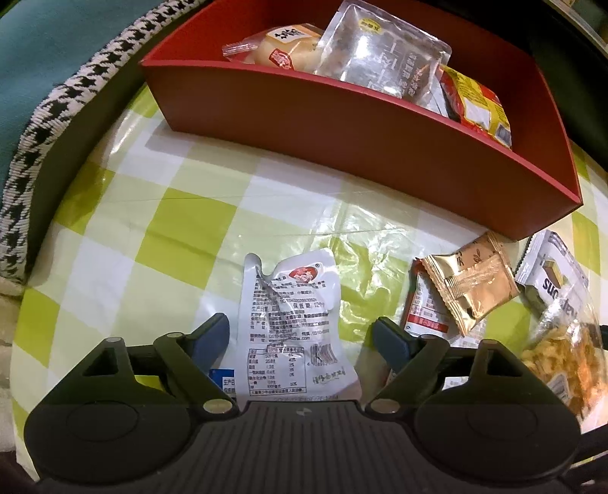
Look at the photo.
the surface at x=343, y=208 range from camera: 177 millimetres
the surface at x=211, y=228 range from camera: 172 millimetres
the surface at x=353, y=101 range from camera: 124 millimetres
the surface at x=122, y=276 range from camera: 163 millimetres
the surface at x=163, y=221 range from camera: 173 millimetres
